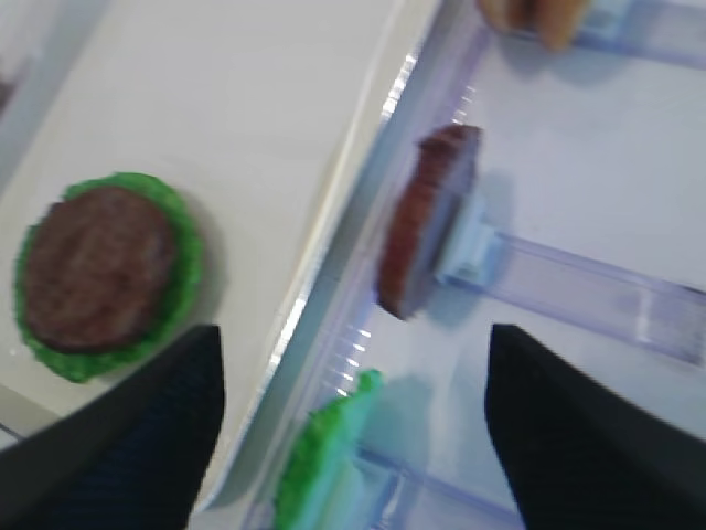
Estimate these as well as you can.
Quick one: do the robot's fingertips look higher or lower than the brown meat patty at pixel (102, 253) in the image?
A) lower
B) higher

A)

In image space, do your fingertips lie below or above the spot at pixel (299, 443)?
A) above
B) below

A)

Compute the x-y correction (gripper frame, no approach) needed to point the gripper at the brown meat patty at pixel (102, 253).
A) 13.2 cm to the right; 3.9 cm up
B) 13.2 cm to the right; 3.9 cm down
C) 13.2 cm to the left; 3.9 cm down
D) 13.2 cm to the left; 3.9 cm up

C)

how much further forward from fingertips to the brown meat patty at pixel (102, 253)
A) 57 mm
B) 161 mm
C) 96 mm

B)

